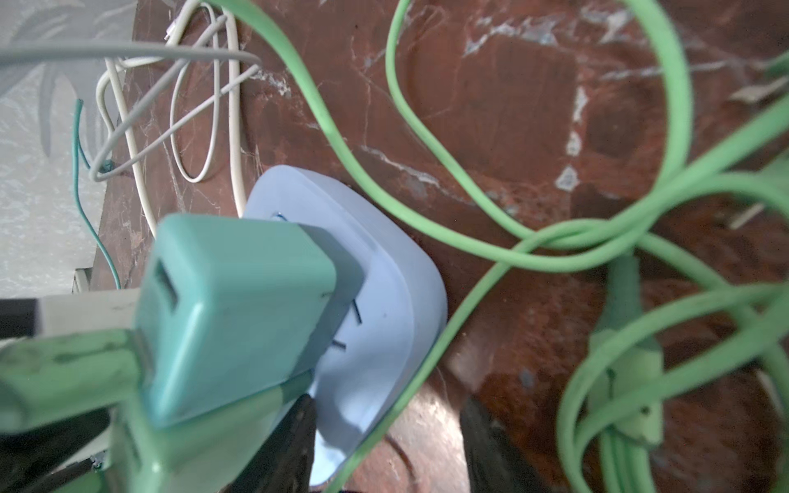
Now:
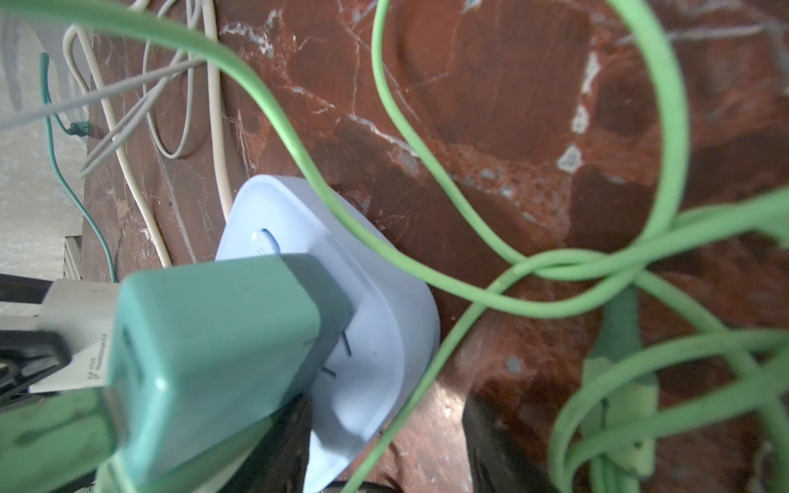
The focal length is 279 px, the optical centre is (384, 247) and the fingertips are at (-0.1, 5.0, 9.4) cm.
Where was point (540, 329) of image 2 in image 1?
[550, 341]
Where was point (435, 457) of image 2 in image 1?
[450, 483]
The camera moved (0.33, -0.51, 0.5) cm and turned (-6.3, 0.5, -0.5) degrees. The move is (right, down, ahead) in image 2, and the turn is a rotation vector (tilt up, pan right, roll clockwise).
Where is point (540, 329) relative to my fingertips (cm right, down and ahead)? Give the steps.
Match in image 1: (550, 341)
Lens distortion: small
With the camera's turn undone = (550, 341) rotated by (6.3, -0.5, 0.5) degrees = (541, 309)
Disparity in y = 309 - 329 = -20 px
Pixels from centre = 309 - 247 = 62 px
Depth = (focal length × move down - pixels from centre × move ahead) / disparity = (279 × (-0.51) - 62 × 0.5) / (-20) = (-142.29 - 31) / (-20) = -173.29 / (-20) = 8.7 cm
Right of the camera ≈ 4.9 cm
Down from the camera ≈ 2.4 cm
From the fingertips = (right, down, depth) - fingertips = (4.9, 2.4, 8.7) - (-0.1, 5.0, 9.4) = (5.0, -2.6, -0.7) cm
If I closed now, would that point be between the fingertips? no
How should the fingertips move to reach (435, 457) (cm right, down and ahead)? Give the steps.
Match in image 1: (450, 483)
Lens distortion: small
With the camera's turn undone = (450, 483) rotated by (6.3, -0.5, 0.5) degrees = (441, 435)
Disparity in y = 435 - 457 = -22 px
Pixels from centre = 435 - 247 = 188 px
Depth = (focal length × move down - pixels from centre × move ahead) / disparity = (279 × (-0.51) - 188 × 0.5) / (-22) = (-142.29 - 94) / (-22) = -236.29 / (-22) = 10.7 cm
Right of the camera ≈ 2.0 cm
Down from the camera ≈ 7.6 cm
From the fingertips = (right, down, depth) - fingertips = (2.0, 7.6, 10.7) - (-0.1, 5.0, 9.4) = (2.1, 2.6, 1.3) cm
If I closed now, would that point be between the fingertips? no
